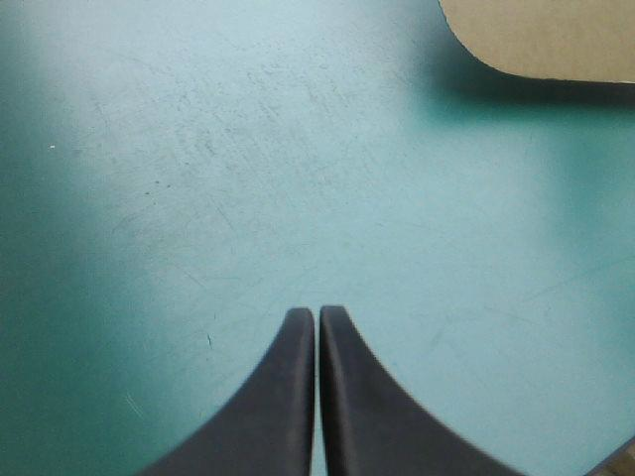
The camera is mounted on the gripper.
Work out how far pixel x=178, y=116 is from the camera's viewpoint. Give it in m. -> 0.461 metres
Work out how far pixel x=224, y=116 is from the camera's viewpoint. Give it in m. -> 0.463 metres
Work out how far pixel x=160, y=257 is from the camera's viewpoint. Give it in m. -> 0.356 metres
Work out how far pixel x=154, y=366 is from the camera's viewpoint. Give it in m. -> 0.304 metres
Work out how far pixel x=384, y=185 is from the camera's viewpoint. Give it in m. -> 0.409 metres
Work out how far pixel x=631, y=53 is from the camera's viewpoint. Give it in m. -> 0.413 metres
